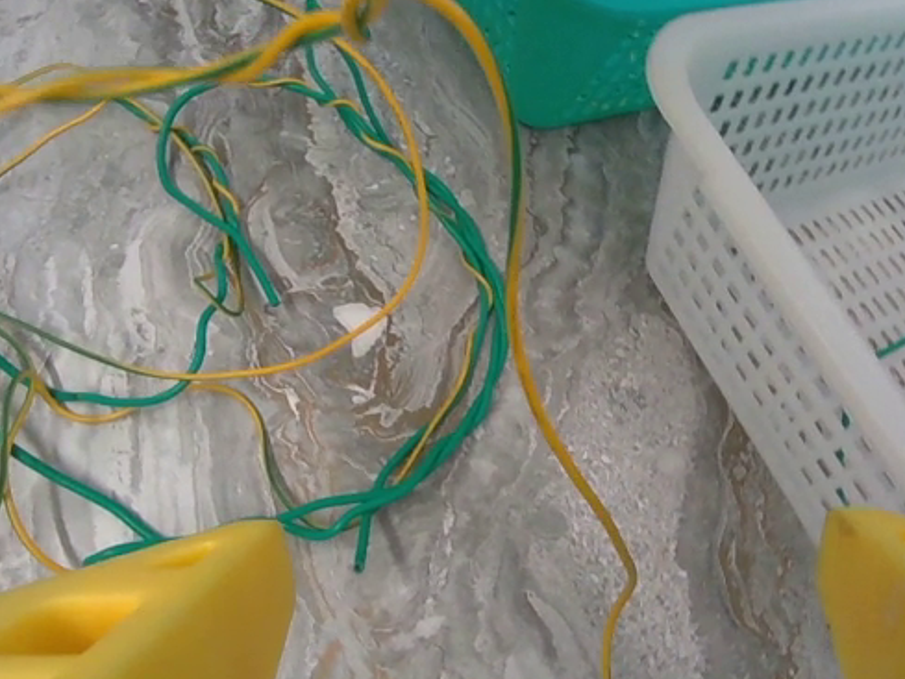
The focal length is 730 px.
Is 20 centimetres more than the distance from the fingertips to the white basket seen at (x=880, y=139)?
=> No
